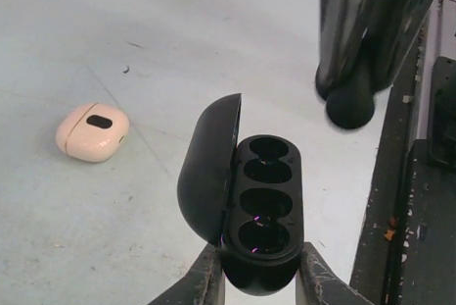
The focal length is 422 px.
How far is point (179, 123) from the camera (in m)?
0.367
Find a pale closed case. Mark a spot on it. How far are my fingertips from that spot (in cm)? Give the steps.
Where the fingertips would meet: pixel (265, 249), depth ~ 14.9 cm
Pale closed case: pixel (91, 132), depth ~ 31.0 cm
Forward = object depth - fingertip depth = 31.0 - 14.9 = 16.1 cm
Right of the fingertips ~ -13.1 cm
Down from the fingertips ~ -6.7 cm
Total distance = sqrt(forward**2 + right**2 + down**2) = sqrt(16.1**2 + (-13.1)**2 + (-6.7)**2) = 21.8 cm
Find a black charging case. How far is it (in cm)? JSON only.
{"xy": [263, 187], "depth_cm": 13.1}
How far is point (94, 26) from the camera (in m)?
0.444
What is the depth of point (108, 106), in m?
0.333
